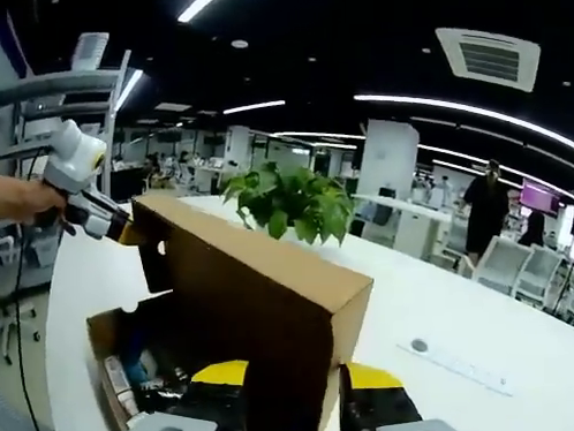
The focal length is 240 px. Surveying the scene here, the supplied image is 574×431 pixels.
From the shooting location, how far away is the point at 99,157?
232 mm

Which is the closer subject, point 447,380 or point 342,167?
point 447,380

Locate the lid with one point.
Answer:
(262, 280)

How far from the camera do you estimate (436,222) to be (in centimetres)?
285.5

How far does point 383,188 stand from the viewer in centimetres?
509.3

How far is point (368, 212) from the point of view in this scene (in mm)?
4720

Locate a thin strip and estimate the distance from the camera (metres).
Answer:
(457, 365), 0.315 metres

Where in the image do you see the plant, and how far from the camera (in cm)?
(286, 201), 60.7 cm

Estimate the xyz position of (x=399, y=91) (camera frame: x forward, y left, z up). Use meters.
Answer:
(3.402, -1.825, 2.141)

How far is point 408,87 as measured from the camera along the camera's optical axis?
3154 mm

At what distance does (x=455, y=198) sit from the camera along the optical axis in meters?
4.766

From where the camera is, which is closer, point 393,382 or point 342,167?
point 393,382

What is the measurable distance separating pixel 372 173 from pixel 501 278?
14.377ft

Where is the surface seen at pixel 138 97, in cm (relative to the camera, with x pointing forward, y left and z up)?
(441.2, 338.6, 285.7)

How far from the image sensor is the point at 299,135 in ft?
19.073

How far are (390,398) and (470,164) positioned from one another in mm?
6948

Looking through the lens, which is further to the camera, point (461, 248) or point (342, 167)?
point (342, 167)

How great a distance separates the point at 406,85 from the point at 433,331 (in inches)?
153.85

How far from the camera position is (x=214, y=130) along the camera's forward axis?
6056 millimetres

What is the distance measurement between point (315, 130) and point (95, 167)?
5956 mm
